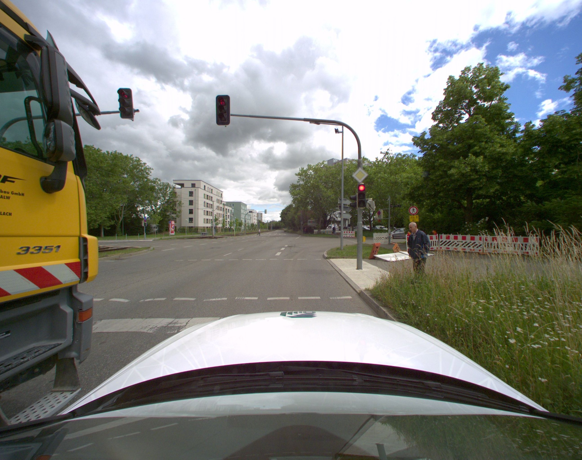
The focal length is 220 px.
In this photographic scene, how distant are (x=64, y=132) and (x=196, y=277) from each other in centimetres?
640

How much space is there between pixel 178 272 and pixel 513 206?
782 inches

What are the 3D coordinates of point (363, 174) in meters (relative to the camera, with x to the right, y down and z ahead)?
(2.47, -1.91, 7.83)

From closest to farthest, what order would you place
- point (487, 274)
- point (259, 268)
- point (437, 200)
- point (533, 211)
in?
point (487, 274)
point (259, 268)
point (533, 211)
point (437, 200)

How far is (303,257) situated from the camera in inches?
455

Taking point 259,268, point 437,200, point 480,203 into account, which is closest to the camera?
point 259,268

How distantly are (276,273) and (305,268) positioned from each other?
1321mm

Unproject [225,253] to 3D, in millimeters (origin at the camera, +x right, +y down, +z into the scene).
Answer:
(-4337, 1561, 13638)

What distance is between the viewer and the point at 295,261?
33.8 feet

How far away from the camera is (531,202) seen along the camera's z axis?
1155 cm

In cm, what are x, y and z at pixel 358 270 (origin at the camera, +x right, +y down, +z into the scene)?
(222, 144, 761)

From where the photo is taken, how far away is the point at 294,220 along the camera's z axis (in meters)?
64.4

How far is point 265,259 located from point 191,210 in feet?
228

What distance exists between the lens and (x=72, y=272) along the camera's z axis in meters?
1.66

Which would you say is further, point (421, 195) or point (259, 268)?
point (421, 195)

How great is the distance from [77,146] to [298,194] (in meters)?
41.0

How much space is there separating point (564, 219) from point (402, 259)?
39.7 feet

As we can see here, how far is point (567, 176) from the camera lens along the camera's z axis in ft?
33.7

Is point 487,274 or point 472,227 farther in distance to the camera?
point 472,227

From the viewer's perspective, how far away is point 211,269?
8421 millimetres

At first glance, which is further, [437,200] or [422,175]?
[437,200]

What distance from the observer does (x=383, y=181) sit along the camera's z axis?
1432 inches

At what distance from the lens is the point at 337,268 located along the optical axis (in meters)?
8.06
